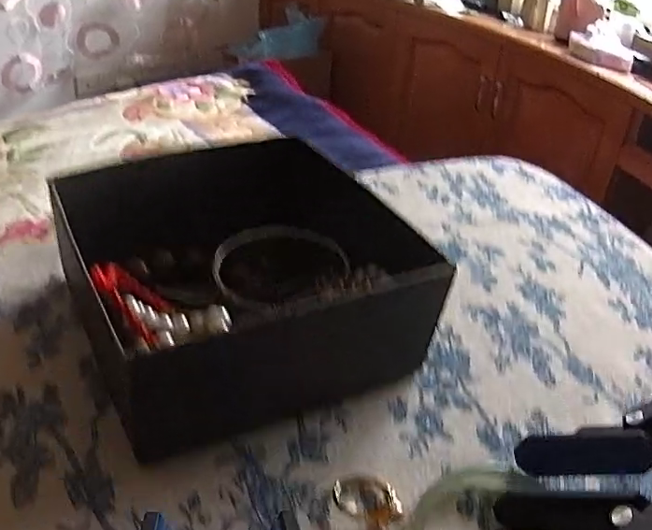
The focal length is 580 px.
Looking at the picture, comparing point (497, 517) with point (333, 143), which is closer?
point (497, 517)

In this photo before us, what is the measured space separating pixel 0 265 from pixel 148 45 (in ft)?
6.32

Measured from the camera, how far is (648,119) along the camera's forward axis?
1.16 m

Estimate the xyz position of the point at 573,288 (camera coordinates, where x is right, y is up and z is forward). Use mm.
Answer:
(150, -8, 326)

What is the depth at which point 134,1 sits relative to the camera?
6.046ft

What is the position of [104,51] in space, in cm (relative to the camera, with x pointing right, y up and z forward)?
(-75.2, 80.6, 188.0)

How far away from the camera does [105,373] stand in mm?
205

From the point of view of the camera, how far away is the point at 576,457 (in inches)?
7.26

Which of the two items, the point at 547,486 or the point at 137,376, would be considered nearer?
the point at 137,376

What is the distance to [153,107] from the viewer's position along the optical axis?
1.26m

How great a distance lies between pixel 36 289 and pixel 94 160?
852 millimetres

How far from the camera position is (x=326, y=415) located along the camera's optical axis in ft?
0.72

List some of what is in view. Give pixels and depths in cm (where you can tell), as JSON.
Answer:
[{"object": "wooden cabinet", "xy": [520, 67], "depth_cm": 137.9}, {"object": "dark bangle", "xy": [282, 260]}, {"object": "gold ring", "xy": [366, 498]}, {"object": "black open box", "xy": [288, 349], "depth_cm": 18.7}]

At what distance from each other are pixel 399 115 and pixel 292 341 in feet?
5.53

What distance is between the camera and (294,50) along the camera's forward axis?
1.84 meters

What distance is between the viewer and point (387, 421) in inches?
8.71

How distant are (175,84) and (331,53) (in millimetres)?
726

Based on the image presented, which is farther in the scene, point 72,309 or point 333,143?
point 333,143
